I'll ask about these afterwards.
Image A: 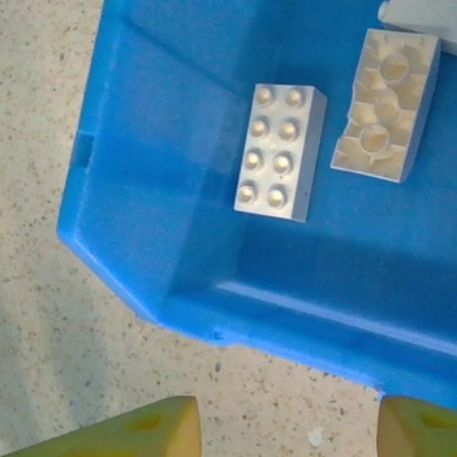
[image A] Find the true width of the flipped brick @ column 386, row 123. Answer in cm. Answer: approx. 3.3cm
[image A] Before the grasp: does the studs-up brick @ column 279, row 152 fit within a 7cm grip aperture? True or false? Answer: true
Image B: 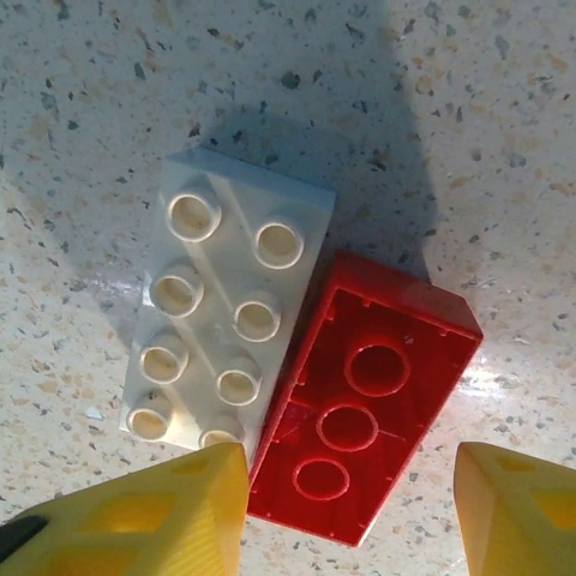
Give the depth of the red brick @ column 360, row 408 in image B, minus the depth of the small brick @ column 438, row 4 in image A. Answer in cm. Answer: -12.5cm
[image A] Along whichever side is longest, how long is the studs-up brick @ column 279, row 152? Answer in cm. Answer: approx. 6.3cm
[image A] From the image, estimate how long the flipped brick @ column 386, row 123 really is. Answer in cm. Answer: approx. 6.4cm
